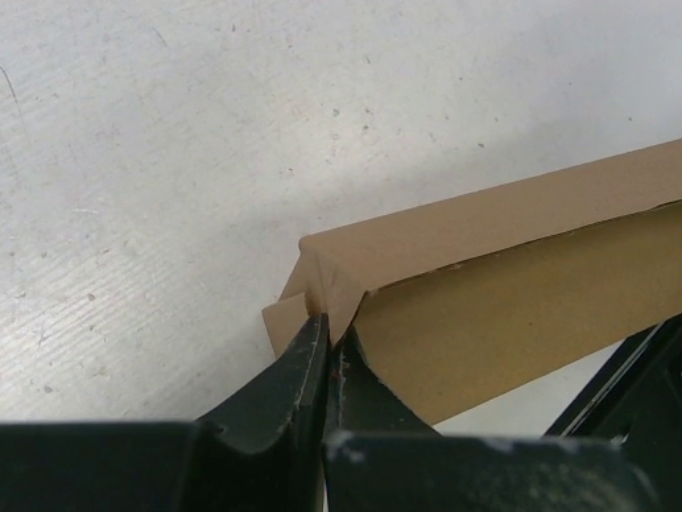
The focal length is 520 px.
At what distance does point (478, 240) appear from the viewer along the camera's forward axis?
15.3cm

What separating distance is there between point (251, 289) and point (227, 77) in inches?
4.09

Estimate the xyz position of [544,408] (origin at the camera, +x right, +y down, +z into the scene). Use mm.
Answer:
(112, 84, 281)

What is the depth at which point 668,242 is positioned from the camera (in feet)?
0.73

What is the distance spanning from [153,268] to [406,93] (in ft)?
0.54

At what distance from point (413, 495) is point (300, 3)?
0.941 ft

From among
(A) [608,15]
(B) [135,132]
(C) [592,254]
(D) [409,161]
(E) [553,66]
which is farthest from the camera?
(A) [608,15]

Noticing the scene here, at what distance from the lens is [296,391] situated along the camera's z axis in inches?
3.59

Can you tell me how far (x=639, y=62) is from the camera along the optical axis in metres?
0.36

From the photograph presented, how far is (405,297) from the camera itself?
0.578 ft

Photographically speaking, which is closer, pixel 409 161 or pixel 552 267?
pixel 552 267

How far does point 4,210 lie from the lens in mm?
210

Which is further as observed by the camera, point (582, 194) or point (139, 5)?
point (139, 5)

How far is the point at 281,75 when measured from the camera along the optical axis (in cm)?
26.4

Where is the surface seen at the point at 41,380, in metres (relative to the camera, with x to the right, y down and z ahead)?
(-0.118, 0.049, 0.203)

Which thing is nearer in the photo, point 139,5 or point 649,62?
point 139,5

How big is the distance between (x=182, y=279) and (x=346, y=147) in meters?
0.11

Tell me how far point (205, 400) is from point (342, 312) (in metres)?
0.12

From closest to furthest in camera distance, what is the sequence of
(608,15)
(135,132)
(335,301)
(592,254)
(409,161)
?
(335,301) < (592,254) < (135,132) < (409,161) < (608,15)

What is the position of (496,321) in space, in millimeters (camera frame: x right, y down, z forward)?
(58, 24, 190)

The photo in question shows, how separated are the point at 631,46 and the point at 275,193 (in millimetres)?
281

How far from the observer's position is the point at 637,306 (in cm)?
21.7

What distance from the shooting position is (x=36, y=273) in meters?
0.21
